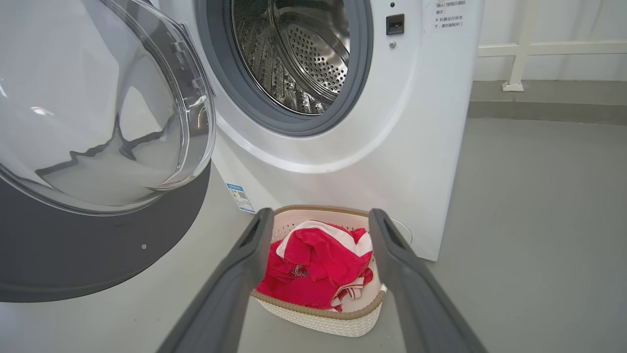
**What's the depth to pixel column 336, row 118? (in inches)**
16.9

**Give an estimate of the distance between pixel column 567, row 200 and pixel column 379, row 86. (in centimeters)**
61.0

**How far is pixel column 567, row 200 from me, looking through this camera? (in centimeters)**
58.4

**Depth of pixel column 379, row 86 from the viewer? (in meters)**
0.361

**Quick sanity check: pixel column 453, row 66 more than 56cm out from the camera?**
No

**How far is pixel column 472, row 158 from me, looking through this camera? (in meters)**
0.798

